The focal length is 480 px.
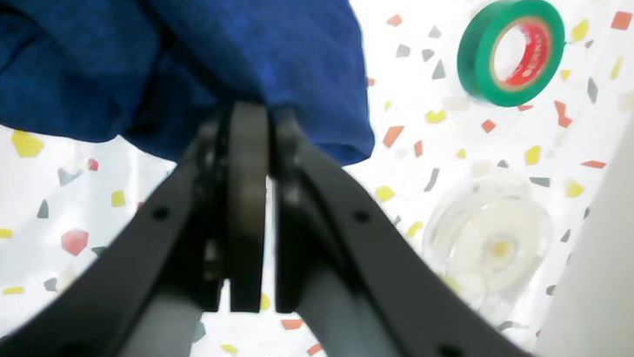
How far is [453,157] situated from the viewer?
11.12 inches

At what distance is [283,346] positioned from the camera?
28.5 centimetres

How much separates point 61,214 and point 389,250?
0.183m

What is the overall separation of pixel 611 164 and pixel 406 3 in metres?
0.193

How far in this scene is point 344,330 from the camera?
7.8 cm

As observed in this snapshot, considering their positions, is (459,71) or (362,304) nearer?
(362,304)

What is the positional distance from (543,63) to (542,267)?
135 millimetres

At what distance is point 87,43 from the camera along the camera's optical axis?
0.167 metres

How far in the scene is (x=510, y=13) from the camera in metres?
0.249

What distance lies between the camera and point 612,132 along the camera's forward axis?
12.79 inches

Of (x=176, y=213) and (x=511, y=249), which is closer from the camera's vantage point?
(x=176, y=213)

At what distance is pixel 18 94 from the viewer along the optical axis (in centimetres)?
16.4

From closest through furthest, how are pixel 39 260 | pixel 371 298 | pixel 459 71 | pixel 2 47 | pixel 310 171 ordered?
pixel 371 298, pixel 310 171, pixel 2 47, pixel 39 260, pixel 459 71

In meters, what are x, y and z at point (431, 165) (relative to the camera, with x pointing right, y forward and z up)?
(0.063, 0.279, 0.008)

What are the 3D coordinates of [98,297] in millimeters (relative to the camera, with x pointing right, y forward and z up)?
(-30, 62, -16)

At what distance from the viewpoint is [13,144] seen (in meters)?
0.188

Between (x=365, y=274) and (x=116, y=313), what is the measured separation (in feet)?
0.115
